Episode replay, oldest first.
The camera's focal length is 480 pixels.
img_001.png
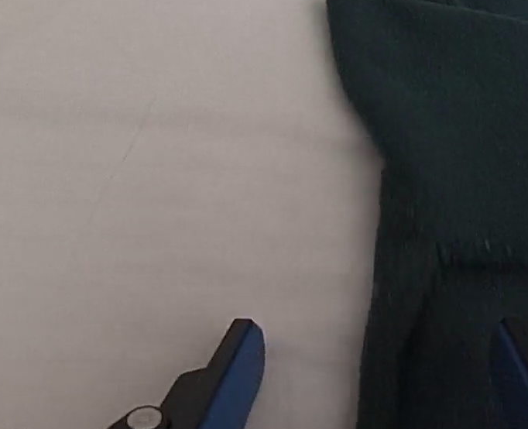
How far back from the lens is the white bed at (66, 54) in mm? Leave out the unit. 193
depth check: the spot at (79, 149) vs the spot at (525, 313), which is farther spot at (79, 149)
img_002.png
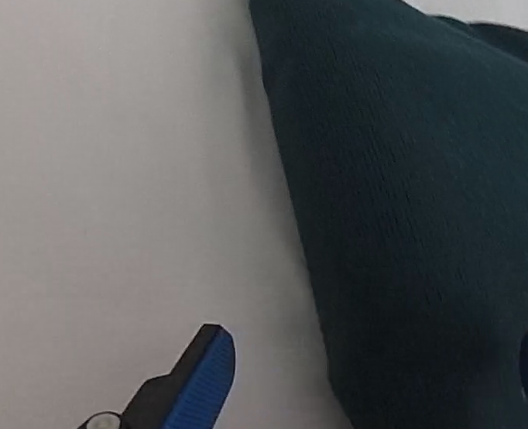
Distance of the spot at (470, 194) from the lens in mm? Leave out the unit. 147
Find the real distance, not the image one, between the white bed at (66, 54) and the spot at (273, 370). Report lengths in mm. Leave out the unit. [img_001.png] 159
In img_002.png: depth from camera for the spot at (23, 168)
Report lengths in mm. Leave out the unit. 171
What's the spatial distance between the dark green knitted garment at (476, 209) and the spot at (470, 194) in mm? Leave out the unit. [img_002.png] 5
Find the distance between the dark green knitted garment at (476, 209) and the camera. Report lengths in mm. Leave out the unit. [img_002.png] 145
